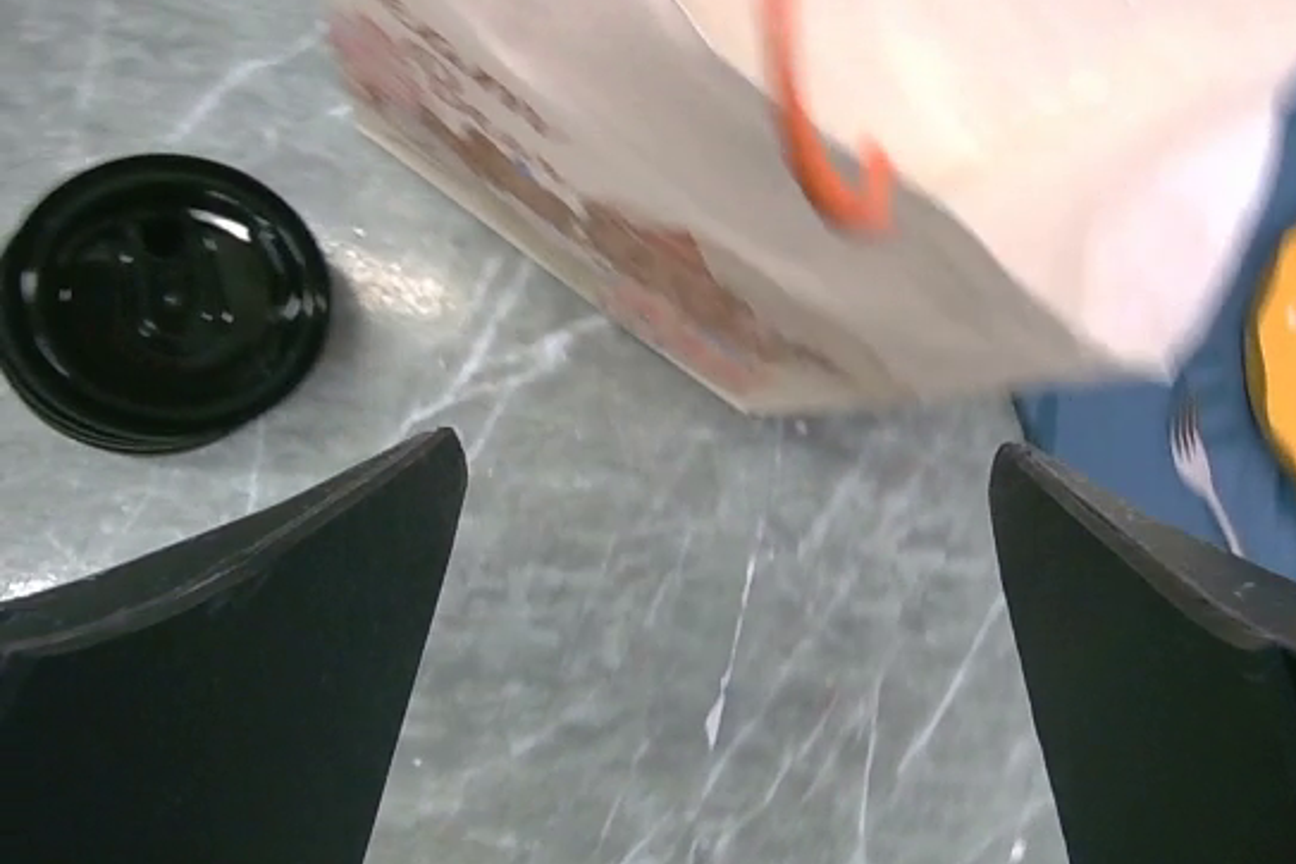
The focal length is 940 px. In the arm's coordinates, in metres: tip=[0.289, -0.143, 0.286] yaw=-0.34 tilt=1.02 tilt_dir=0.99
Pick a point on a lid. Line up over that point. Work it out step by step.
Lid: pixel (161, 278)
Where the gripper would land: (520, 445)
Error right in the picture ≈ -0.126 m
Error up in the picture ≈ 0.053 m
Picture right, in the arm's axes = (cos(yaw), sin(yaw)) = (cos(-0.34), sin(-0.34)) = (0.943, -0.333)
Picture up, in the arm's axes = (-sin(yaw), cos(yaw)) = (0.333, 0.943)
Move = error right × picture right + error up × picture up = -0.126 × (0.943, -0.333) + 0.053 × (0.333, 0.943) = (-0.101, 0.092) m
Goal = tip + move = (0.289, -0.143) + (-0.101, 0.092) = (0.188, -0.051) m
Length of the move = √((-0.101)² + 0.092²) = 0.137 m
Lined up to begin with (within 0.02 m)? 0.137 ≥ 0.02, so no
